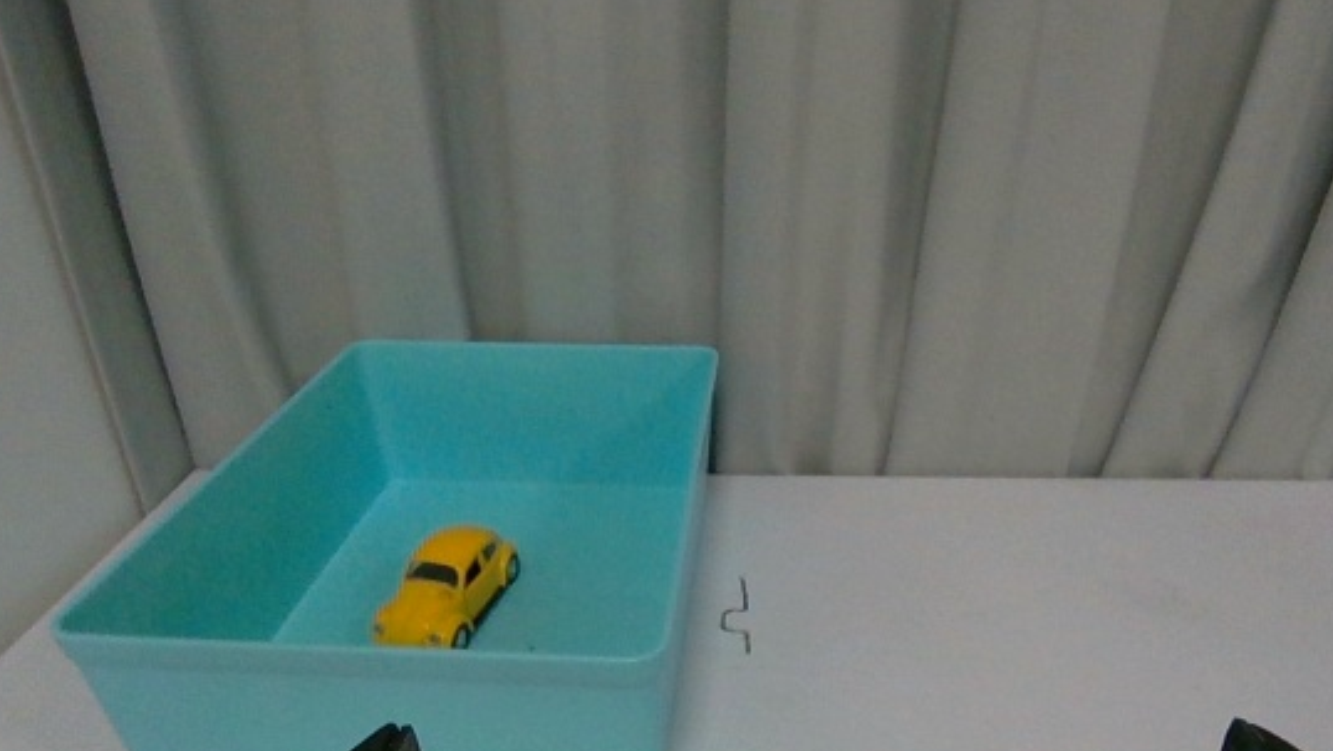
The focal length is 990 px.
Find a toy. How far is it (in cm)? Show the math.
Location: (459, 571)
Edge pixels: (408, 569), (481, 615)
Apparent span = sqrt((481 - 408)^2 + (615 - 569)^2) = 86 px
Real span: about 4.5 cm
Depth = focal length * real span / apparent span = 990 * 4.5 / 86 = 51.8 cm
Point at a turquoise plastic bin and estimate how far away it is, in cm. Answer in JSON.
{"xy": [350, 467], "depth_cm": 60.4}
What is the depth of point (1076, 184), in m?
0.526
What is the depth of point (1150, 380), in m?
0.599
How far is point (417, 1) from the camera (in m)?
0.492
